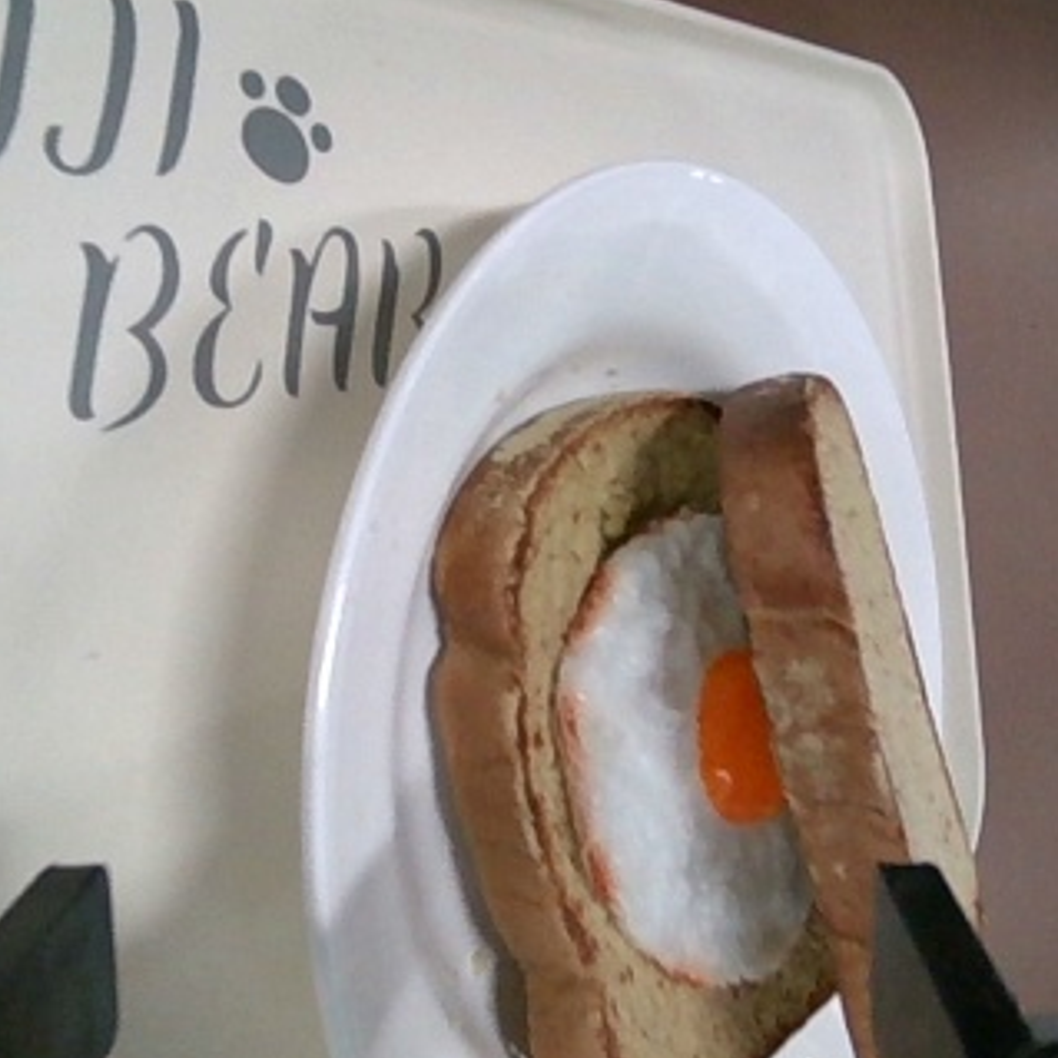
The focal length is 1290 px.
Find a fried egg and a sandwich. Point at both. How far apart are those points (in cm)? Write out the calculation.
Fried egg: pixel (674, 781), depth: about 23.8 cm
Sandwich: pixel (681, 708), depth: about 24.1 cm
Gap across the image: about 1.3 cm
Depth gap = 24.1 - 23.8 = 0.3 cm
Straight-line distance = sqrt(gap across the image^2 + depth gap^2) = sqrt(1.3^2 + 0.3^2) = 1.3 cm
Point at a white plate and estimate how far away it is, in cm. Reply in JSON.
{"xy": [638, 276], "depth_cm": 26.9}
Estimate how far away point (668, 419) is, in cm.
25.5
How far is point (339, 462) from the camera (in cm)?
22.8
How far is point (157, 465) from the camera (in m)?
0.20
